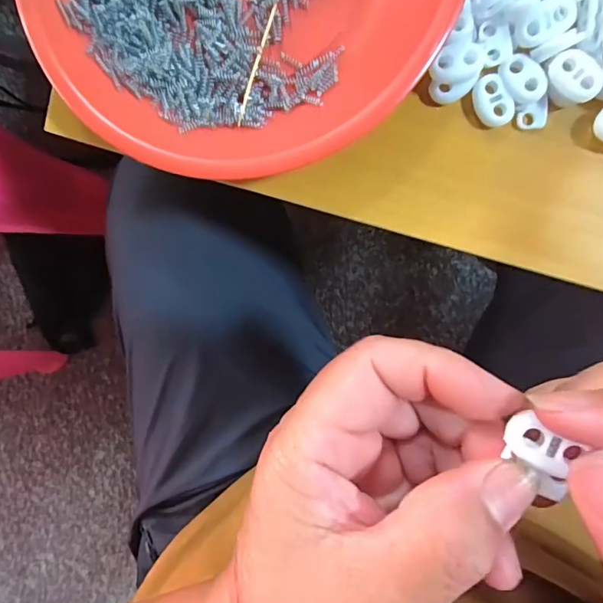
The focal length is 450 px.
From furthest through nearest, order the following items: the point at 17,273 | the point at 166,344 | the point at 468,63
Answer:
the point at 17,273
the point at 166,344
the point at 468,63

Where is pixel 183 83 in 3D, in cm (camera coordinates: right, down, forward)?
(-5.5, -10.2, 21.1)

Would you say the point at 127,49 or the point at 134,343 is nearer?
the point at 127,49

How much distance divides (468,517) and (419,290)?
25.58 inches

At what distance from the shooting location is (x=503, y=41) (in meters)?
0.196

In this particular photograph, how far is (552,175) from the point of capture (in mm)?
208

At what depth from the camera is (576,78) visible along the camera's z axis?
0.625 feet

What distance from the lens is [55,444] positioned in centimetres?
84.7

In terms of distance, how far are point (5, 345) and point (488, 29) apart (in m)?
0.935

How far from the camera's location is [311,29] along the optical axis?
0.210 meters

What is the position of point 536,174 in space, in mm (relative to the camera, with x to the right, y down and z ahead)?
(106, -57, 209)

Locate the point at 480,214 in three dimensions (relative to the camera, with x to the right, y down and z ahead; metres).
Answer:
(0.083, -0.040, 0.213)

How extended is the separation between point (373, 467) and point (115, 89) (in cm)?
20.0

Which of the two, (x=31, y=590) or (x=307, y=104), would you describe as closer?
(x=307, y=104)

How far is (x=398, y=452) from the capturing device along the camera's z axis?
0.149 metres

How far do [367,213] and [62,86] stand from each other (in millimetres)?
152

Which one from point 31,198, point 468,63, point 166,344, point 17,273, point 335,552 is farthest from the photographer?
point 17,273

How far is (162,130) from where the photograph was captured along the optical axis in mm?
208

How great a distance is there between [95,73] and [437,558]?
23.4 cm

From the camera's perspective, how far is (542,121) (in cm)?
20.3

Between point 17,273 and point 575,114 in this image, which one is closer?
point 575,114

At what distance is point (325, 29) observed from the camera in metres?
0.210

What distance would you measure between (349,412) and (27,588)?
109.4 cm
